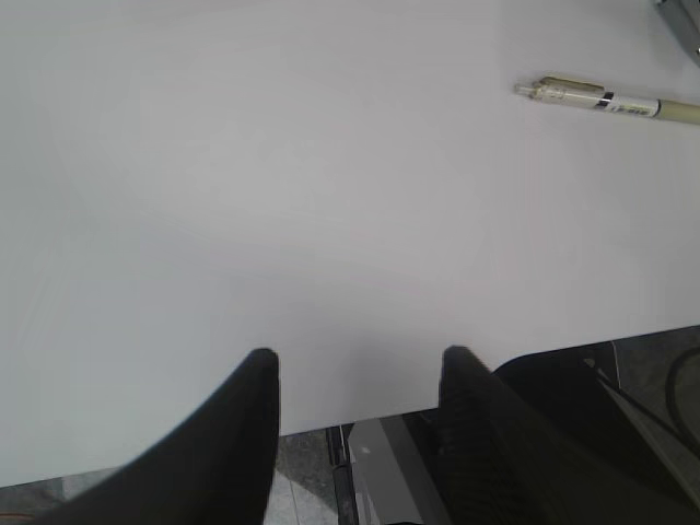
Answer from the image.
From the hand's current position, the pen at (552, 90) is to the right.
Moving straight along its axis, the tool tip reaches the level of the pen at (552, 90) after 25.8 cm.
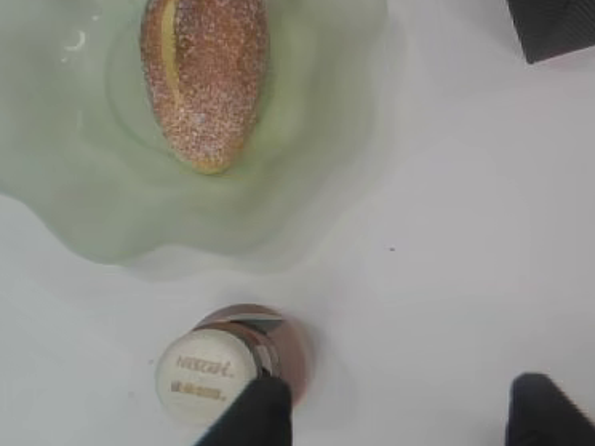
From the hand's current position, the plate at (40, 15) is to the left.
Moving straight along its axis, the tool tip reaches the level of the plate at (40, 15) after 33.3 cm.
